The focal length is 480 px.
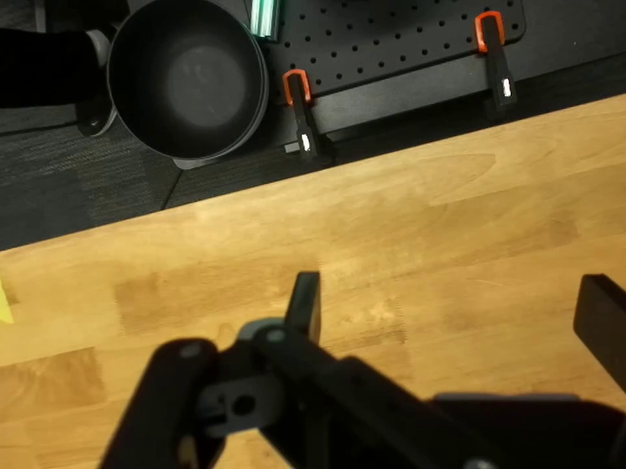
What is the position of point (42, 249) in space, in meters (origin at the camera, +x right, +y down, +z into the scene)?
(-0.353, 0.020, 0.663)

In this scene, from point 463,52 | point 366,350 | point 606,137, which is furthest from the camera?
point 366,350

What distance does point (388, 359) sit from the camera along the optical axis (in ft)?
1.893

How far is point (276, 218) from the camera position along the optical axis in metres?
0.585

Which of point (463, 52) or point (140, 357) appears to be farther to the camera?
point (140, 357)

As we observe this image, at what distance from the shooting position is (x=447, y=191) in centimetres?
53.6

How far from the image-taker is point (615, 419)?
8.5 cm

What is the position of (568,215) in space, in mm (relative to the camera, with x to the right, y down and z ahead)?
(284, -21, 510)

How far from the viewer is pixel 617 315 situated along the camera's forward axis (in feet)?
0.421

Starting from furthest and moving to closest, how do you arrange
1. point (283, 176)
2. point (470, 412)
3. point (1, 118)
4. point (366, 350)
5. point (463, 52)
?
point (1, 118) → point (283, 176) → point (366, 350) → point (463, 52) → point (470, 412)

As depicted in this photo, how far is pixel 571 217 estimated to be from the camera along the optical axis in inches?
20.02

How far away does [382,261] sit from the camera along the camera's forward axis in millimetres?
563

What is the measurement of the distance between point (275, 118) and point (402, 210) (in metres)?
0.193

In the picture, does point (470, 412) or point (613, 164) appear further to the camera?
point (613, 164)

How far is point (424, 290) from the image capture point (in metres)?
0.556

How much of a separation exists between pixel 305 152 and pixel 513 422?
1.657ft

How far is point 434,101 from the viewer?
55.2cm

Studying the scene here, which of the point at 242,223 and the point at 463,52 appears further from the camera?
the point at 242,223

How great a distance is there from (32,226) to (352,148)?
41.58 inches

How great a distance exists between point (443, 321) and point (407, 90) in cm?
27.6

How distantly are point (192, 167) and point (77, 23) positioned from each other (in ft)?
3.594

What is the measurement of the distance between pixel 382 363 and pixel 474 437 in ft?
1.727

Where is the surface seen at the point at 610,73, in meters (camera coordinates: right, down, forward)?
(0.778, -0.422, 1.193)
